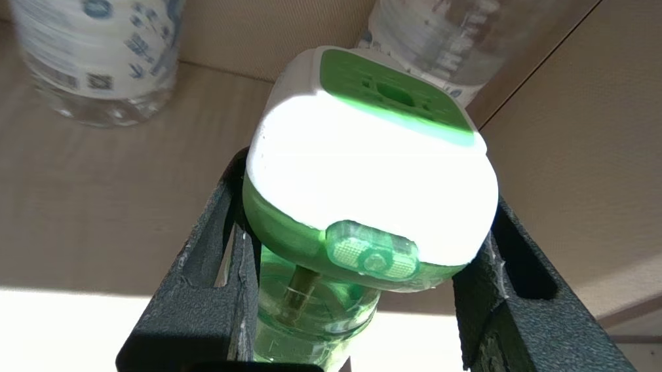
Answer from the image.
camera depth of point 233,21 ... 9 inches
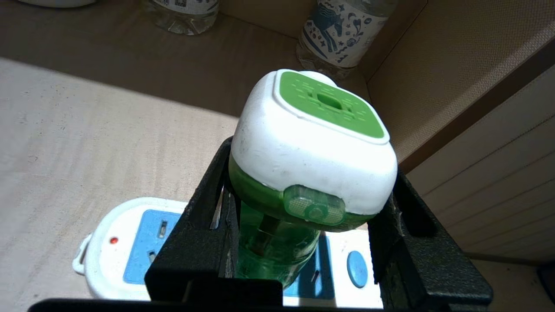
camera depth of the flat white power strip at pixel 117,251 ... 6 inches
